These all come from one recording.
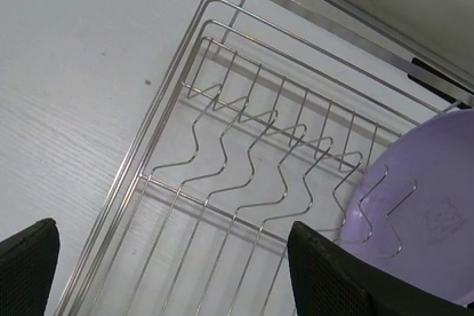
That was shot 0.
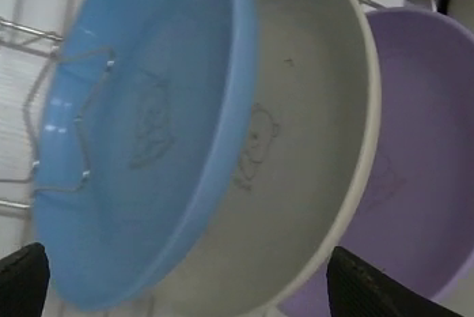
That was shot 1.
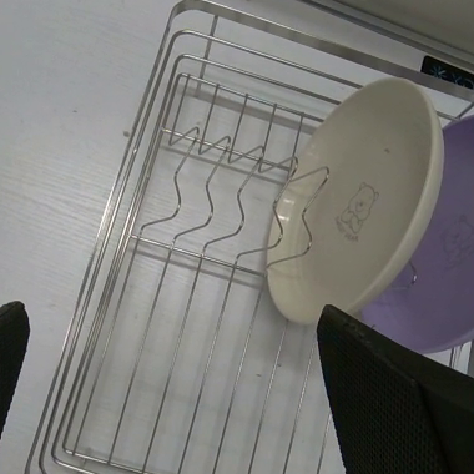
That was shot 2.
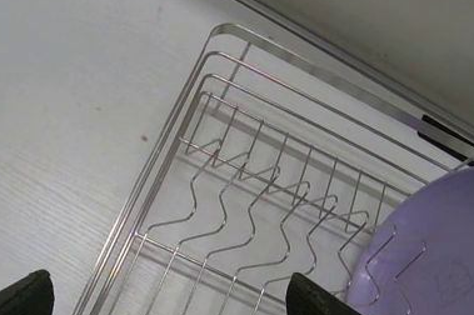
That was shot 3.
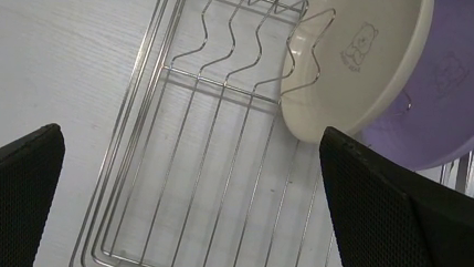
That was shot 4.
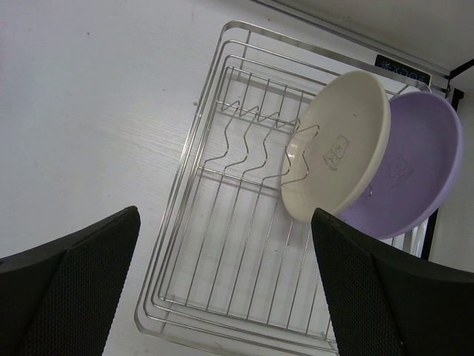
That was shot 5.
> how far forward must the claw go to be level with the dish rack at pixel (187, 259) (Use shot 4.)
2.4 inches.
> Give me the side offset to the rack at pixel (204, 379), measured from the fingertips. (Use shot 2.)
Right 0.6 inches.
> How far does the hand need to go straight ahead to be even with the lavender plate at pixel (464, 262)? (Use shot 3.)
6.1 inches.
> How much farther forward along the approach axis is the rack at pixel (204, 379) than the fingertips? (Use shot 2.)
4.7 inches.
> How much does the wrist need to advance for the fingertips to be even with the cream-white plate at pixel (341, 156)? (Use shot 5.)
6.9 inches.
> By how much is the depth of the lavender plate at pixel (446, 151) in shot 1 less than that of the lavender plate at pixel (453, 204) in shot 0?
3.8 inches.
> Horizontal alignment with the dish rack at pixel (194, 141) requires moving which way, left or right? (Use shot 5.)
Left.
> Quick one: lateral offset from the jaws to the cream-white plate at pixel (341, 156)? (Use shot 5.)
Right 5.4 inches.
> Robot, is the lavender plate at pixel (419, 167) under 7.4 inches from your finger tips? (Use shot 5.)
No.
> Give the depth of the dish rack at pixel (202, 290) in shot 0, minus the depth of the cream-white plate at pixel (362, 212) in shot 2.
2.3 inches.
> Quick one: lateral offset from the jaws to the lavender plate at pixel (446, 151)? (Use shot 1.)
Right 5.3 inches.
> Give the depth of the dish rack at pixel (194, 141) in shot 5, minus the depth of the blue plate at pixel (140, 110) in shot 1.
6.9 inches.
